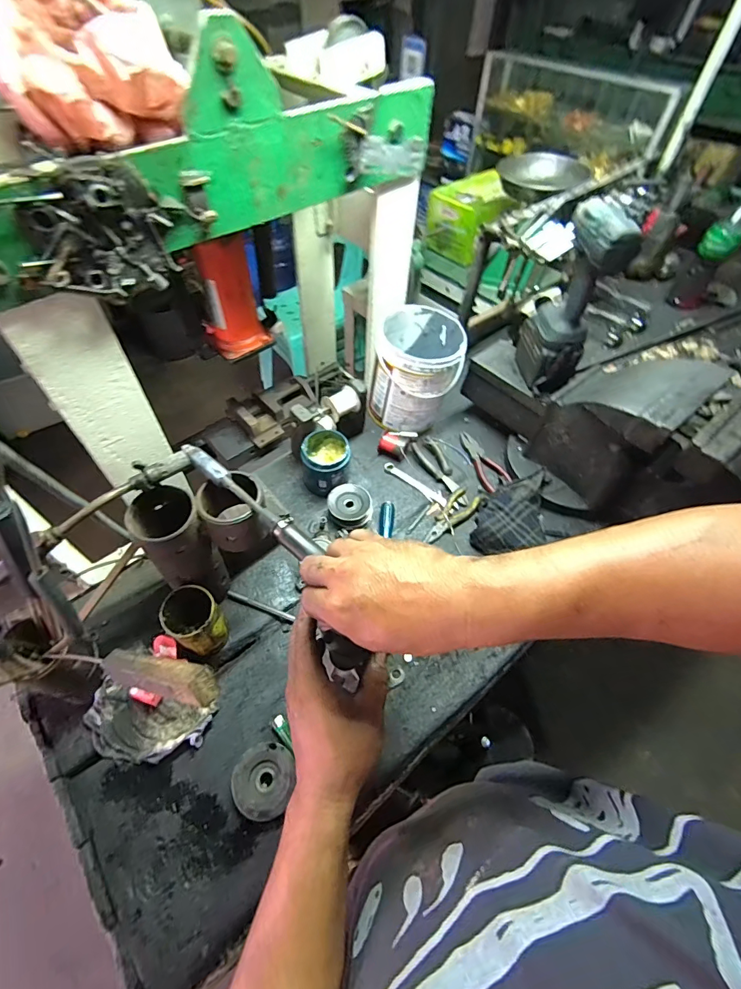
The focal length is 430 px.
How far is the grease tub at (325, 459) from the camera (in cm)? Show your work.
Opposite edges: (325, 429), (325, 496)
True size across the line of sight ≈ 13.3 cm
Size in the image = 496 − 429 = 67 px
Depth = focal length × true size / size in the image = 430 × 13.3 / 67 = 85.4 cm
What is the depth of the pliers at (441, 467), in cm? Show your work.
Opposite edges: (419, 438), (460, 505)
True size across the line of sight ≈ 16.6 cm
Size in the image = √((460 − 419)² + (505 − 438)²) = 79 px
Depth = focal length × true size / size in the image = 430 × 16.6 / 79 = 90.4 cm
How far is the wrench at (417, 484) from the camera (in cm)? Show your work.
Opposite edges: (383, 464), (446, 505)
True size across the line of sight ≈ 15.5 cm
Size in the image = √((446 − 383)² + (505 − 464)²) = 75 px
Depth = focal length × true size / size in the image = 430 × 15.5 / 75 = 88.9 cm
